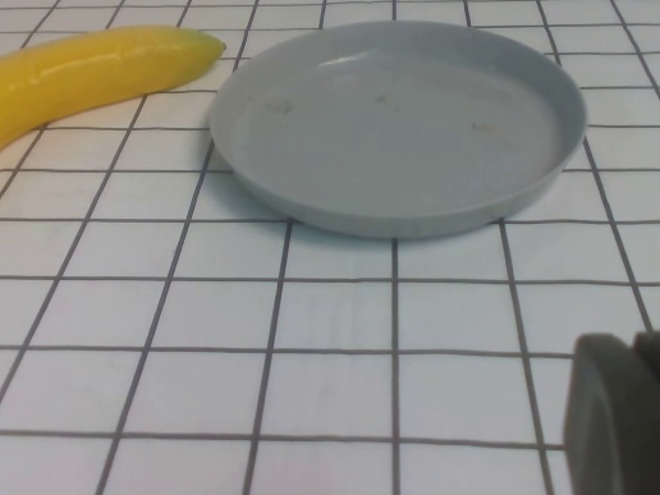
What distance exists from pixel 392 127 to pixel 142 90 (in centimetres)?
14.9

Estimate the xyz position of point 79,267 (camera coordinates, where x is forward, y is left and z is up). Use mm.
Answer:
(351, 112, -9)

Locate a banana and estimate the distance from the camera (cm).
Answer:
(56, 73), 41.4 cm

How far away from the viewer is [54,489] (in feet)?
0.86

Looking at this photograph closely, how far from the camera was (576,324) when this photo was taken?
308mm

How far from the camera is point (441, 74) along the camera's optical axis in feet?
1.50

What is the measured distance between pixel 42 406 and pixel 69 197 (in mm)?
134

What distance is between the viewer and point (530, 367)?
0.29 metres

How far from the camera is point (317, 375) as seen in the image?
295 millimetres

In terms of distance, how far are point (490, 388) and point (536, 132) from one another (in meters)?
0.18

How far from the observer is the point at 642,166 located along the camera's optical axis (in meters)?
0.39

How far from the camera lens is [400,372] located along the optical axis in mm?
293

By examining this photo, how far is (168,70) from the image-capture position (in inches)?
17.86

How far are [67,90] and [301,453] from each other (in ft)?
0.84

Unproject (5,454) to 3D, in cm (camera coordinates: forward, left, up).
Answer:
(27.5, 11.4, -7.3)

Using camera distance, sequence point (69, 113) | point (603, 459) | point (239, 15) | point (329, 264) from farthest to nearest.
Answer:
1. point (239, 15)
2. point (69, 113)
3. point (329, 264)
4. point (603, 459)

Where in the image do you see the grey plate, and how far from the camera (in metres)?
(395, 120), 0.423 metres

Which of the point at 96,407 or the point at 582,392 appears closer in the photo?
the point at 582,392

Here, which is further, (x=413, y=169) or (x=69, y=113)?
(x=69, y=113)
